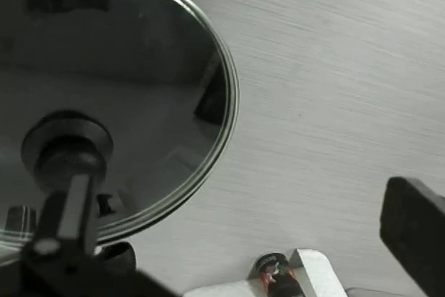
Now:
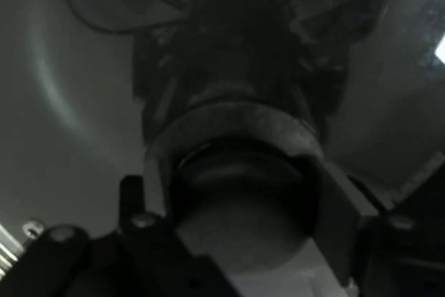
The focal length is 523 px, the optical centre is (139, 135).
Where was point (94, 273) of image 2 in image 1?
on the gripper
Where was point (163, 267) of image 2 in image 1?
on the gripper
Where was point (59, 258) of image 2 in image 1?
on the gripper
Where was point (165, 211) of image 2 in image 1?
on the gripper
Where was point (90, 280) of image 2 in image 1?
on the gripper
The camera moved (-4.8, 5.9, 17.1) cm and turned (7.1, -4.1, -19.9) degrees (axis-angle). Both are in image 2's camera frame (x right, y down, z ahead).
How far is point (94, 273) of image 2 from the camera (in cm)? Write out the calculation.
Match in image 1: it moves with the camera, so can't triangulate
Depth ≈ 11.7 cm
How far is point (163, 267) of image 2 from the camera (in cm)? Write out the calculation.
Match in image 1: it moves with the camera, so can't triangulate
Depth ≈ 10.3 cm
